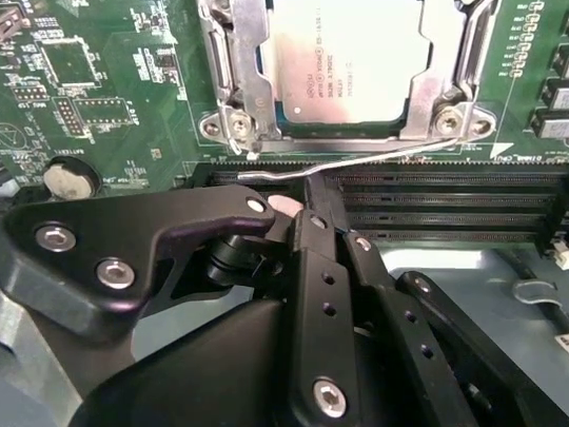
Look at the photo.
Query: I need the actual distance from the thin metal lever @ (x=371, y=159) to the socket @ (x=239, y=50), not the on-screen one. (Unit: mm) Tell me briefly.
Result: About 61 millimeters, straight-line.
Query: Camera-wise, the green motherboard @ (x=108, y=82) or the socket @ (x=239, y=50), which is closer? Tell me briefly.
Result: The socket, I think.
Query: Need the closer of the cpu @ (x=345, y=45) and the thin metal lever @ (x=371, y=159) to the camera. Tell me briefly.
Result: The nearer one is the cpu.
Query: Could you estimate how far point (x=170, y=177) is from the camera, in mm? Tell me briefly.
Result: Somewhere near 175 millimeters.
